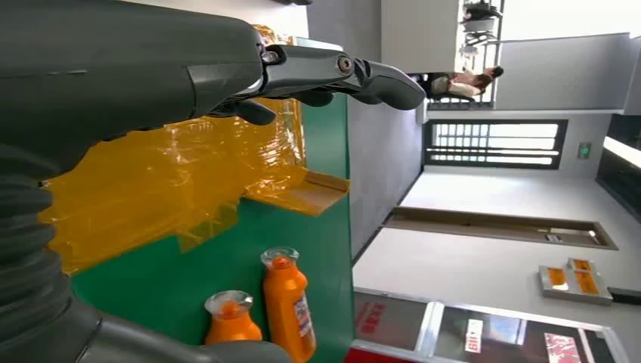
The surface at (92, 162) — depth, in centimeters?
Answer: approx. 33.5 centimeters
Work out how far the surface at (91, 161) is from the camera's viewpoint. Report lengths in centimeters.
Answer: approx. 33.5 centimeters
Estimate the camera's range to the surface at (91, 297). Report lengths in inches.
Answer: approx. 13.6 inches
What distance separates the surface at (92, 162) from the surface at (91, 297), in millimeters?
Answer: approx. 145 millimeters
